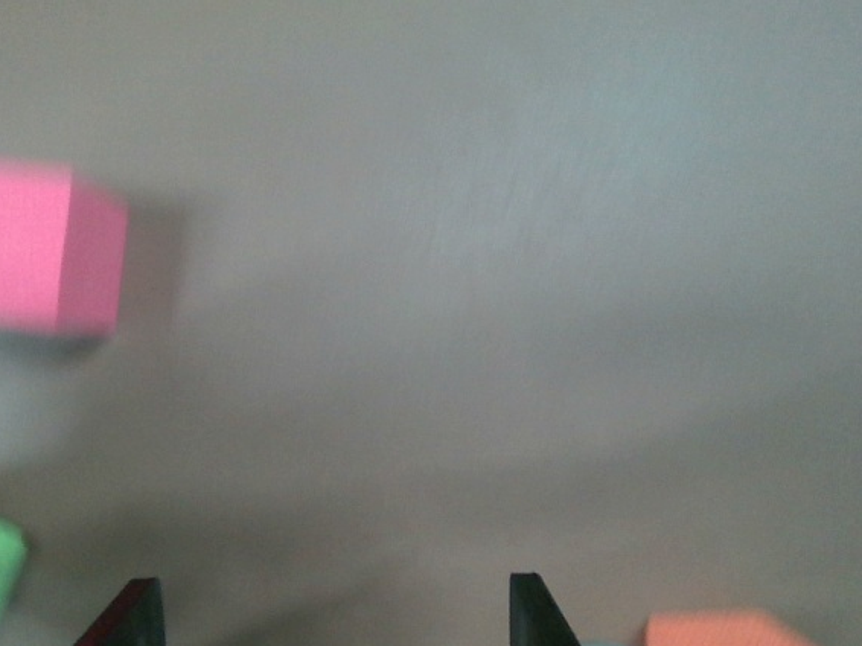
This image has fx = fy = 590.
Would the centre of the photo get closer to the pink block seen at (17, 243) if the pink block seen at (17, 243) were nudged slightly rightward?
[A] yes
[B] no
A

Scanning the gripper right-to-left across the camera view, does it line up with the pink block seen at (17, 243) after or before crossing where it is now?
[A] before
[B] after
B

